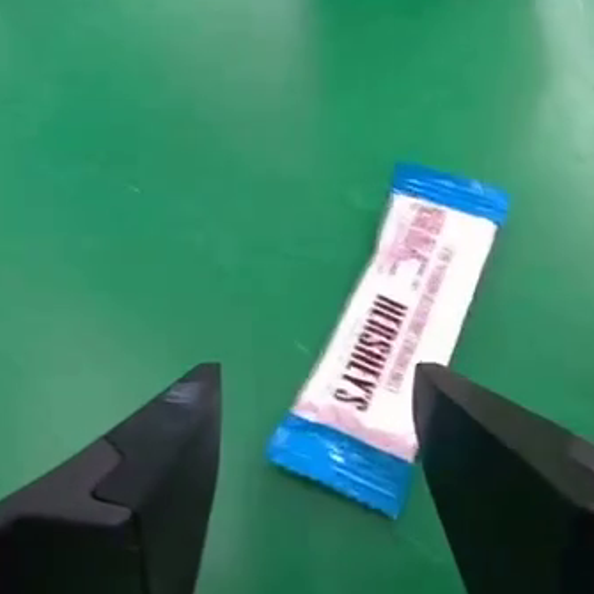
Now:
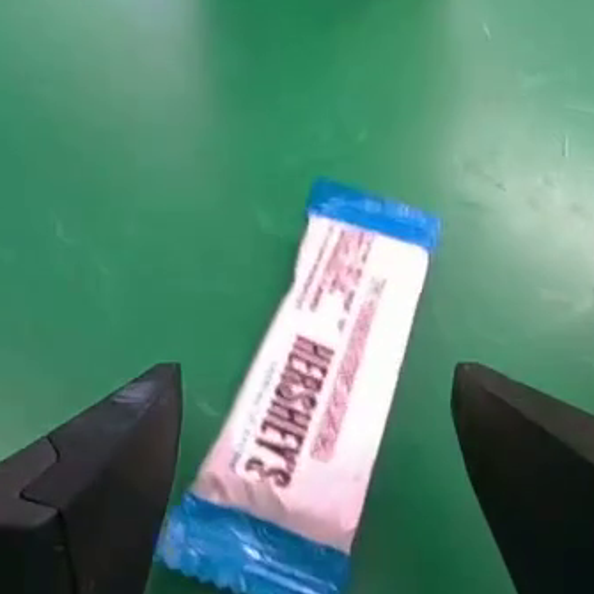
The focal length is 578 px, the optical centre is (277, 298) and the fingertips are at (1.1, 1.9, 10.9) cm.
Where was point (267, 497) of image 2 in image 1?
[349, 418]
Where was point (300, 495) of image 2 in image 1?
[375, 417]
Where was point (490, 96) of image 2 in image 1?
[581, 67]
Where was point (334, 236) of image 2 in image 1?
[412, 212]
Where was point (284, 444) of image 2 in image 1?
[364, 378]
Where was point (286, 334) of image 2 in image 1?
[368, 293]
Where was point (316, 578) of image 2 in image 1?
[385, 479]
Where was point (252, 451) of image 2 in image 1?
[339, 383]
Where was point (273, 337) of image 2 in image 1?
[358, 295]
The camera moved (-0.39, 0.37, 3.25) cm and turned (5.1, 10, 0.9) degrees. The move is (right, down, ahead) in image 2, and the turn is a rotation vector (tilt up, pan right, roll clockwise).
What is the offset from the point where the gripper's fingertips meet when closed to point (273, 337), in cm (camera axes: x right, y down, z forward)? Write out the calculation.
Match in image 1: (358, 295)
Lens distortion: small, but the parallax is too slight for a reliable depth
Estimated depth ≈ 12.9 cm
Right of the camera = (x - centre x) * depth / focal length = (273 - 277) * 12.9 / 578 = -0.1 cm
Down from the camera = (y - centre y) * depth / focal length = (337 - 298) * 12.9 / 578 = 0.9 cm
From the fingertips = (right, down, depth) - fingertips = (-0.1, 0.9, 12.9) - (1.1, 1.9, 10.9) = (-1.2, -1.0, 2.0) cm
Would the fingertips close on that exact spot? no
